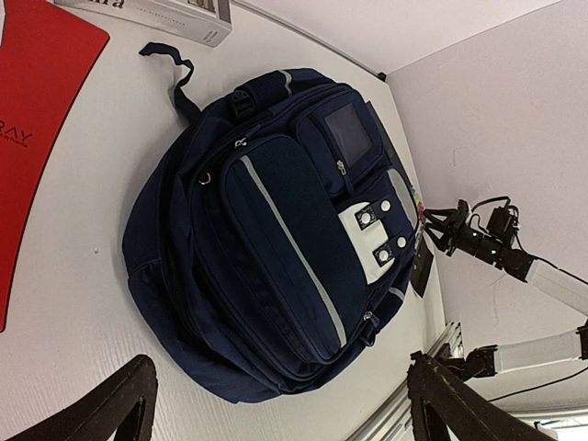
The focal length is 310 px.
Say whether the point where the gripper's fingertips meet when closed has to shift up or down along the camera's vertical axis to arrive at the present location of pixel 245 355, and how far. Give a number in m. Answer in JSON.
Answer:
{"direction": "down", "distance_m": 0.066}

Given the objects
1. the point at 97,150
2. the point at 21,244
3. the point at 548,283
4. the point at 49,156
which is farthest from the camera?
the point at 548,283

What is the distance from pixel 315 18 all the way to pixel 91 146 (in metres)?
0.53

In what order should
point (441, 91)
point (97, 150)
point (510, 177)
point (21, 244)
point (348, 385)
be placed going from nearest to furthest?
point (21, 244), point (97, 150), point (348, 385), point (510, 177), point (441, 91)

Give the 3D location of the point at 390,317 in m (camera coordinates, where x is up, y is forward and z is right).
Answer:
(-0.157, 0.445, 0.159)

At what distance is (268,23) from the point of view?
0.48 m

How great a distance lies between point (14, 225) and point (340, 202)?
0.36 meters

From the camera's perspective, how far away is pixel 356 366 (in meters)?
0.43

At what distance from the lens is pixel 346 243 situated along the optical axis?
0.38 m

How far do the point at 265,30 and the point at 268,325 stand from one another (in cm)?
45.6

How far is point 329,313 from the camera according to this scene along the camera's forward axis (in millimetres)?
302

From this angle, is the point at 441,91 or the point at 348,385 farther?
the point at 441,91

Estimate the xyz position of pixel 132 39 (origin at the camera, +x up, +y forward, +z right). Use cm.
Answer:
(19.9, 28.9, -17.5)

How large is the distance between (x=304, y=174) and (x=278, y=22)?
1.265 feet

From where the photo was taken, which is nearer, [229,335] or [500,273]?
[229,335]

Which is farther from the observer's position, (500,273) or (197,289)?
(500,273)

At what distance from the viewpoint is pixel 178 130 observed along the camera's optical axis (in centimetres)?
31.3

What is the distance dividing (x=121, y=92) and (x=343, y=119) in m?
0.29

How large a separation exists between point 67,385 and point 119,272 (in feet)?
0.36

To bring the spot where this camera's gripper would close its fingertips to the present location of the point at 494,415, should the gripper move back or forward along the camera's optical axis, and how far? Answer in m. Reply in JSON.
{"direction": "back", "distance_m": 0.041}

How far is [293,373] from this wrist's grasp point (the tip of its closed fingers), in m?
0.21

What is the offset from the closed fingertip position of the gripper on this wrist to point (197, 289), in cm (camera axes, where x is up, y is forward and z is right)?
(-0.3, 12.3, -6.4)

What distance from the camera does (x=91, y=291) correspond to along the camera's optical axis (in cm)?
21.8

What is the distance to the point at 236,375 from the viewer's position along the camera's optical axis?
0.770 ft

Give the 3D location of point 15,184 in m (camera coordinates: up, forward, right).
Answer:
(0.024, 0.184, -0.216)

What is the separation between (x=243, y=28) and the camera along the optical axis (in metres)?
0.43

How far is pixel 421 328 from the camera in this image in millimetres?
620
